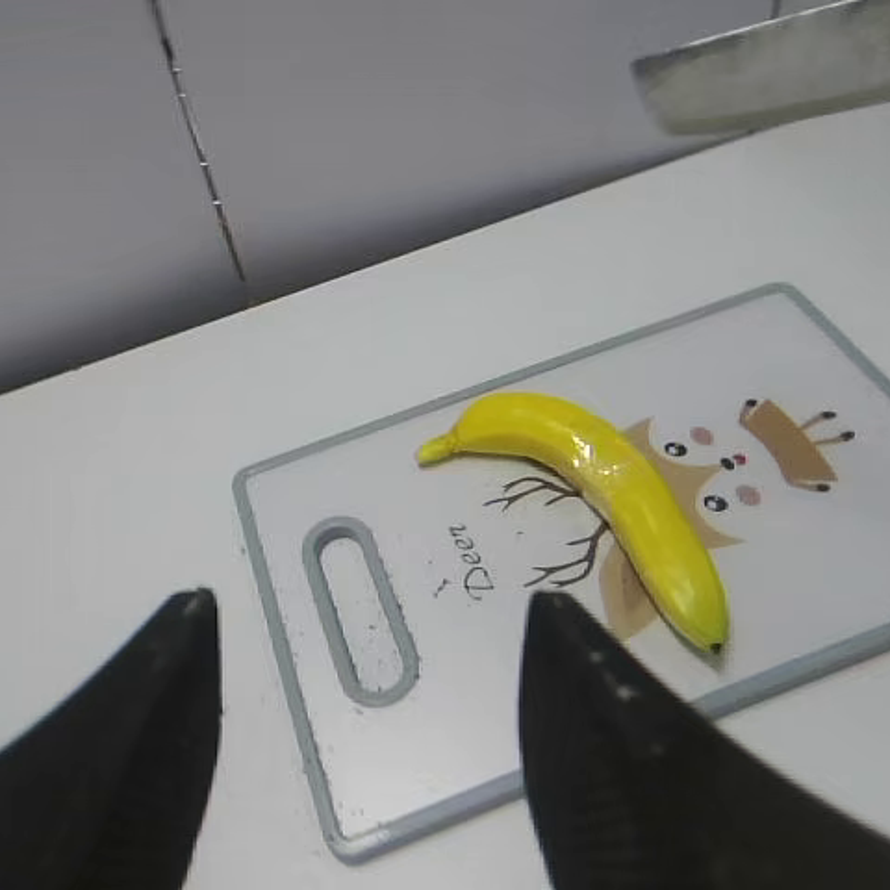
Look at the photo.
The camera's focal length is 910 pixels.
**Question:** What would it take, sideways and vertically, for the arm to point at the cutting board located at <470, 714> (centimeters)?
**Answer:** right by 5.1cm / down by 20.8cm

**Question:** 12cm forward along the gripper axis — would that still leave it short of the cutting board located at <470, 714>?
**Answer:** yep

